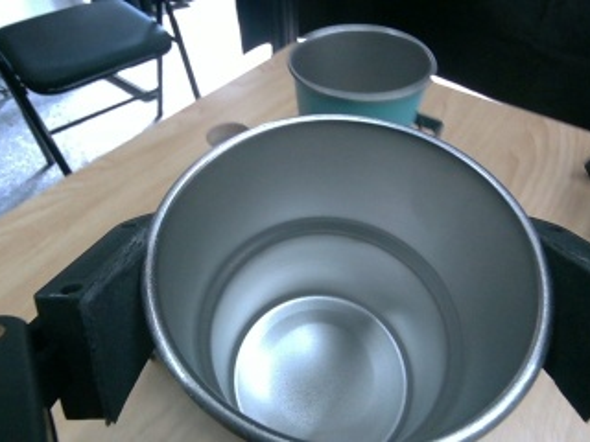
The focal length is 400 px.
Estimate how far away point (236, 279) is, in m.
0.115
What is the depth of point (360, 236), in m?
0.123
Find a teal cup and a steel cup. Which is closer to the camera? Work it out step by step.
Teal cup: at (362, 76), depth ≈ 27.4 cm
Steel cup: at (347, 284), depth ≈ 13.1 cm
Compare the depths: 13.1 < 27.4
Closer to the camera: steel cup
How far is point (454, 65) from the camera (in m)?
1.307
